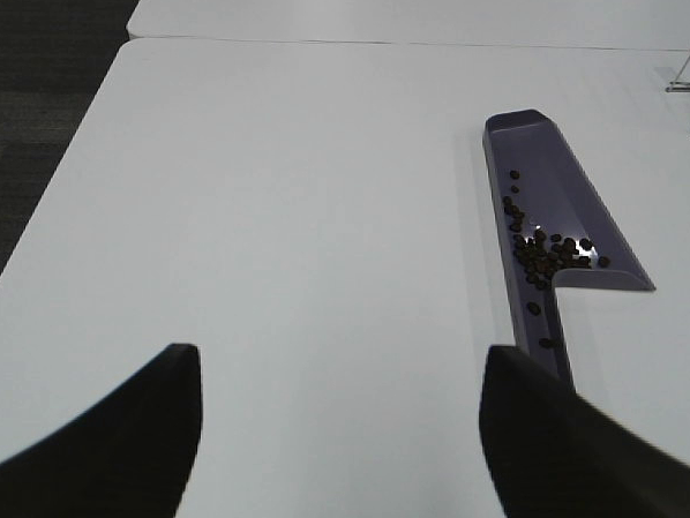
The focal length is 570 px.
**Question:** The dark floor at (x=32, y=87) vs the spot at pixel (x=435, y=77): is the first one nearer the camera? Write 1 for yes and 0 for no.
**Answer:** 0

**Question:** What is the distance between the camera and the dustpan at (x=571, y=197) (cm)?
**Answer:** Roughly 51.5 centimetres from the viewpoint.

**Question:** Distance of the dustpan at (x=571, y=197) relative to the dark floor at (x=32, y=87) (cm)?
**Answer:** It's about 177.5 centimetres.

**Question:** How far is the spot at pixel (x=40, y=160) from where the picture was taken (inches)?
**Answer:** Maybe 61.3 inches.

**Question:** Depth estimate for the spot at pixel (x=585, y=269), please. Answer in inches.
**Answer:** 18.0 inches, roughly.

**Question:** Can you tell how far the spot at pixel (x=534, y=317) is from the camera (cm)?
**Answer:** 43.6 centimetres, roughly.

